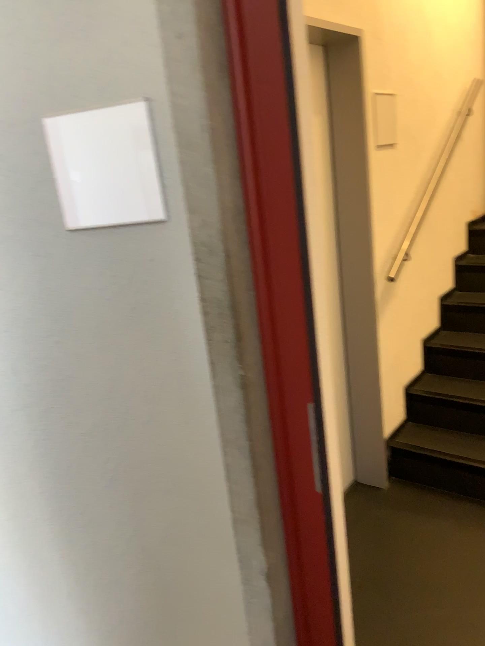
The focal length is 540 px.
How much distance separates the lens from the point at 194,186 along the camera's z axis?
941 millimetres

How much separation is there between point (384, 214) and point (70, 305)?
175 centimetres

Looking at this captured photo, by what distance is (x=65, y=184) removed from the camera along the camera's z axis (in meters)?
1.02

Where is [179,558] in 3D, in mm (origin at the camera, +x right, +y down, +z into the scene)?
(-143, 559, 1244)

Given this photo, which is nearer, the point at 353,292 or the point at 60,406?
the point at 60,406

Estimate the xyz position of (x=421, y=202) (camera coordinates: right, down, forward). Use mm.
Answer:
(996, -630, 2971)

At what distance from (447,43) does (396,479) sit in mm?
2393

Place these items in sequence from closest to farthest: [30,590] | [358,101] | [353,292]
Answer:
1. [30,590]
2. [358,101]
3. [353,292]

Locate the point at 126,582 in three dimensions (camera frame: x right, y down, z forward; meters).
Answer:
(-0.28, 0.65, 1.30)

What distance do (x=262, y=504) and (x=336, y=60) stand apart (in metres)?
1.78

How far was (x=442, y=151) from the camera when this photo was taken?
9.85 ft

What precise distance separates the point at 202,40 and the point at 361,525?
2.09 metres

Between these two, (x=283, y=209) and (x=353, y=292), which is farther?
(x=353, y=292)

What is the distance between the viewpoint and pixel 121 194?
1012mm

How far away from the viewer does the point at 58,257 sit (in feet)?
3.57

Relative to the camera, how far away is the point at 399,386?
279 cm

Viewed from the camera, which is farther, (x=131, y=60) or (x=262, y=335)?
(x=262, y=335)

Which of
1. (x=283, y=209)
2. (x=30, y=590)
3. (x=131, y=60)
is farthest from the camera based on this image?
(x=30, y=590)

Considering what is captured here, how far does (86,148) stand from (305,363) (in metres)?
0.61

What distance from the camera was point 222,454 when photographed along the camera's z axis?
1.08m

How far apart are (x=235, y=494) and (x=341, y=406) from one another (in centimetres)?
151

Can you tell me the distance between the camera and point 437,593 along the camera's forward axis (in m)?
1.95

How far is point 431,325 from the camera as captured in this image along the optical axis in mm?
3092
